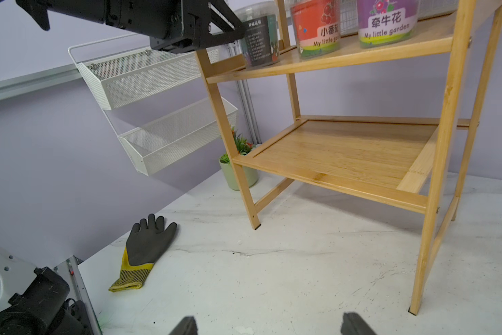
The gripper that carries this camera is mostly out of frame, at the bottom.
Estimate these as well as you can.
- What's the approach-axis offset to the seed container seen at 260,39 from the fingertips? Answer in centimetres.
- 31.6 cm forward.
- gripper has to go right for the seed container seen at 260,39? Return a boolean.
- False
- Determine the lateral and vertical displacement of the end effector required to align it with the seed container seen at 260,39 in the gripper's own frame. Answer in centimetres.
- 1.4 cm left, 12.6 cm up.
